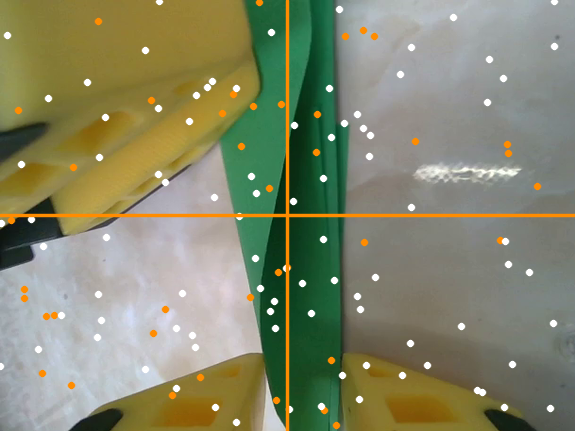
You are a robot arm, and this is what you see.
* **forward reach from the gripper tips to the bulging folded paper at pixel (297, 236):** 1.5 cm
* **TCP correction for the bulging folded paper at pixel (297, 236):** left by 0.2 cm, then up by 3.0 cm
